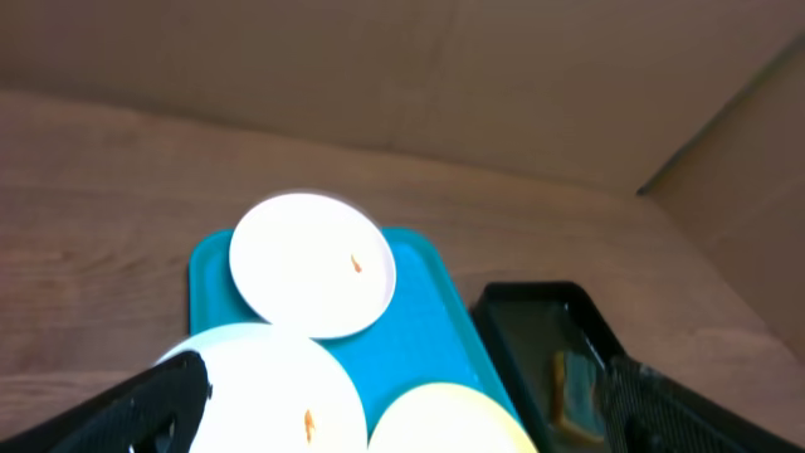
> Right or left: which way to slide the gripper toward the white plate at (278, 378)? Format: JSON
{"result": "left"}
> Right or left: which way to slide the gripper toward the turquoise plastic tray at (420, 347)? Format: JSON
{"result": "right"}
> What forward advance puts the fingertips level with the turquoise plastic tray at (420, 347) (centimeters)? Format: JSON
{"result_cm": 28.3}
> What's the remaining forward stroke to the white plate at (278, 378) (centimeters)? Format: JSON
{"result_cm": 20.0}
